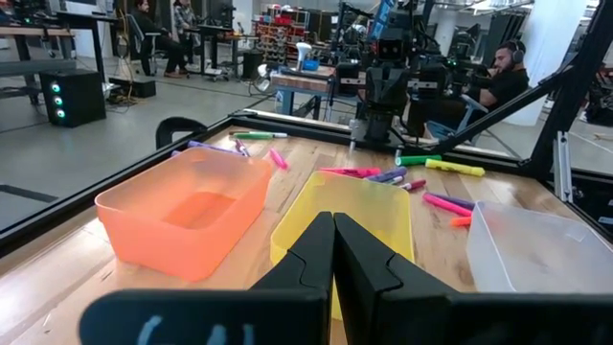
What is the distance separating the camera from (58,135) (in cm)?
261.1

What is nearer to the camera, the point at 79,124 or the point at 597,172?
the point at 597,172

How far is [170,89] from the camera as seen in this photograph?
4.345 metres

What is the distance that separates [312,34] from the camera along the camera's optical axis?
347.4 cm

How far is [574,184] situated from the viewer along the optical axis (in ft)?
2.207

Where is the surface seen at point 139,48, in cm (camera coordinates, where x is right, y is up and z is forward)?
(-208.2, 156.7, 378.0)

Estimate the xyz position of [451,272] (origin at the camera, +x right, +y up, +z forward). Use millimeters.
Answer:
(168, -113, 362)

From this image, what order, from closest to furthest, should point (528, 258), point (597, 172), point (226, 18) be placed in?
point (528, 258)
point (597, 172)
point (226, 18)

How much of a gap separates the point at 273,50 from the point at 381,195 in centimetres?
370.2

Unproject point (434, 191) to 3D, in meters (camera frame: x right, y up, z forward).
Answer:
(0.230, -0.028, 0.567)

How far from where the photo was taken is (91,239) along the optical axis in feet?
1.120

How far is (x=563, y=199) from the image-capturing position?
23.45 inches

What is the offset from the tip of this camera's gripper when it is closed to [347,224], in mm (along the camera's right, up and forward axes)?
(2, 4, -15)

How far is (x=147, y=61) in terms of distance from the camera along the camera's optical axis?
3.841 m

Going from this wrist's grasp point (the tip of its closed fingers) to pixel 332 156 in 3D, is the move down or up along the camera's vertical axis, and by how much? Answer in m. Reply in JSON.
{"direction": "up", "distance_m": 0.060}

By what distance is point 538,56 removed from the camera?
3.576m

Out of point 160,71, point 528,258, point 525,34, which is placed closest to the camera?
point 528,258

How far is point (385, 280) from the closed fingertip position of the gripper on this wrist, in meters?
0.048

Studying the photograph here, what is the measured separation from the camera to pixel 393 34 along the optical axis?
543mm

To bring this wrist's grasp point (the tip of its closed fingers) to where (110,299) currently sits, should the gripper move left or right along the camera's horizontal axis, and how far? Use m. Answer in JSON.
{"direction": "left", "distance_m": 0.032}

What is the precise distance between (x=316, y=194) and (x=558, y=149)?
0.555 m

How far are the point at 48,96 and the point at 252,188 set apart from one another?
3.325 m

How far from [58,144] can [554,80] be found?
3099 millimetres

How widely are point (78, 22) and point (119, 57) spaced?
0.829 m

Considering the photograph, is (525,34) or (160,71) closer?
(525,34)

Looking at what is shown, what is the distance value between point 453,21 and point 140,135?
3721 millimetres

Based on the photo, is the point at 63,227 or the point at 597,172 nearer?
the point at 63,227
